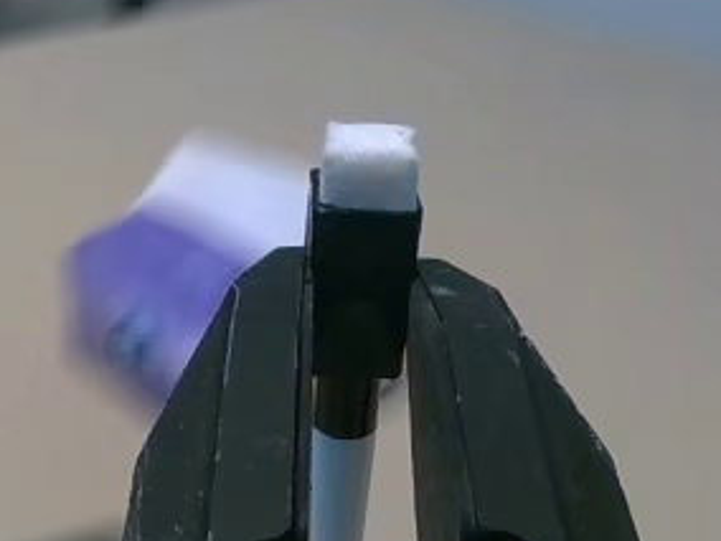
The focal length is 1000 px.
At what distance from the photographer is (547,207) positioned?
0.693 metres

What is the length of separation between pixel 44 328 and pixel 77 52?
479 millimetres

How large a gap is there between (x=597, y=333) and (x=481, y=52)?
55.4 centimetres

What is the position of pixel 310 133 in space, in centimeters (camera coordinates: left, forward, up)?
(3.8, 76.3, 10.6)

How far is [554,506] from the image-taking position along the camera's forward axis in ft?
0.286

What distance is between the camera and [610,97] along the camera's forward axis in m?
0.933

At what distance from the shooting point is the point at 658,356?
0.534 m

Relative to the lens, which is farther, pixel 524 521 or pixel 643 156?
pixel 643 156

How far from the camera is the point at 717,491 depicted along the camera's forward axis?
0.443 m

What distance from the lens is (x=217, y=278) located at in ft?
1.374

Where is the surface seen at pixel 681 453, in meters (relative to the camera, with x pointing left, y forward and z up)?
(-0.140, 0.464, -0.080)

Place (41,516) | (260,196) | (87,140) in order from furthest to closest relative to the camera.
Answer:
(87,140)
(260,196)
(41,516)

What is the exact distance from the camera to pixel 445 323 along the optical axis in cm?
11.2

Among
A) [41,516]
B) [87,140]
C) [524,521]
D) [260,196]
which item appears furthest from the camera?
[87,140]

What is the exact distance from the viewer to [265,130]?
0.757 metres

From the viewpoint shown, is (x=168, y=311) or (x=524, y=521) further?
(x=168, y=311)

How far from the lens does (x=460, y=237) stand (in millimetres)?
635

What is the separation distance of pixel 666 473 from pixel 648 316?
0.462 feet

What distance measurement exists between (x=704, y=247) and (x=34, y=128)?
46.6cm

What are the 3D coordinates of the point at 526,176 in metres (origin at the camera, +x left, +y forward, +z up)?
(-0.119, 0.738, 0.069)

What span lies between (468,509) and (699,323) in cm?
51.4

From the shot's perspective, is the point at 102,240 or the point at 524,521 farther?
the point at 102,240

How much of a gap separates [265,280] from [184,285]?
0.307 metres
